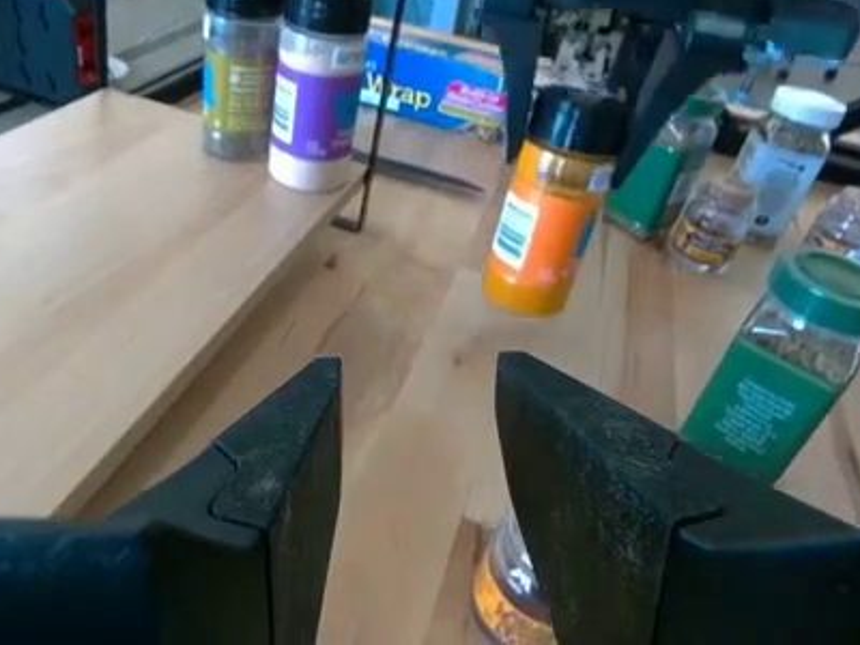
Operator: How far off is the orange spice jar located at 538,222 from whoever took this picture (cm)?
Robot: 33.4 centimetres from the camera.
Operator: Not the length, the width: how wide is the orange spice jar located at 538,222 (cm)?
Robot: The orange spice jar located at 538,222: about 4.6 centimetres.
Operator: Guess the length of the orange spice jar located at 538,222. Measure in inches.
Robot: Somewhere around 4.5 inches.
